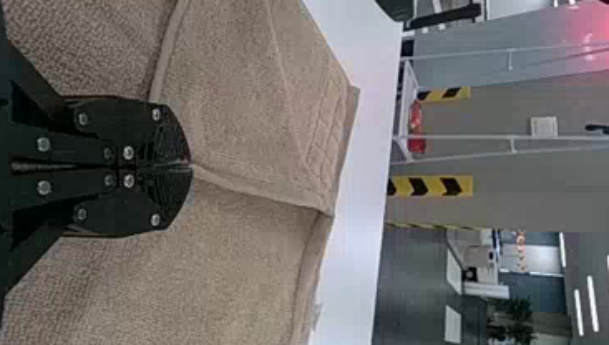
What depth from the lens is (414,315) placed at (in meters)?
4.071

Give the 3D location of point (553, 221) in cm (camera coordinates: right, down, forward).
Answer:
(154.9, 30.5, 219.8)

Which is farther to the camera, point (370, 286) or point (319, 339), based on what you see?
point (370, 286)

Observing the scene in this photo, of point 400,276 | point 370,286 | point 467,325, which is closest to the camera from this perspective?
point 370,286

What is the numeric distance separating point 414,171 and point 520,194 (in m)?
0.577

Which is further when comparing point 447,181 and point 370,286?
point 447,181

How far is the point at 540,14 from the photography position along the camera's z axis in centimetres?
223.0

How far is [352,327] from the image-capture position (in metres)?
0.443

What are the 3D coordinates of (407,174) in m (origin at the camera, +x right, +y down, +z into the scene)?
(0.626, 0.014, 2.178)

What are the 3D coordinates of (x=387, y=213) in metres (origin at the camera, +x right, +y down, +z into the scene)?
(0.609, 0.297, 2.639)

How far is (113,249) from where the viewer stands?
0.180 metres

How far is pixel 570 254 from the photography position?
427.33 inches

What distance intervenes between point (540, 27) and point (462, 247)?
19.109 feet

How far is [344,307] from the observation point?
42.6 centimetres

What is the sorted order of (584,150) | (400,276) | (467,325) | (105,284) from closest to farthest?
(105,284)
(584,150)
(400,276)
(467,325)

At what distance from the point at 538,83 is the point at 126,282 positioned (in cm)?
242.2

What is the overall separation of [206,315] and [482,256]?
861.9 cm

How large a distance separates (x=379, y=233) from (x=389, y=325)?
312.5 centimetres

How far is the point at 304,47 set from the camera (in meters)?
0.350

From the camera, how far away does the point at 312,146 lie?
0.361 metres

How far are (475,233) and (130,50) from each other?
7.056m

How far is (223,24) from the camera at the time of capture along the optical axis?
24.5 centimetres

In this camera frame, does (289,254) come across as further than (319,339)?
No
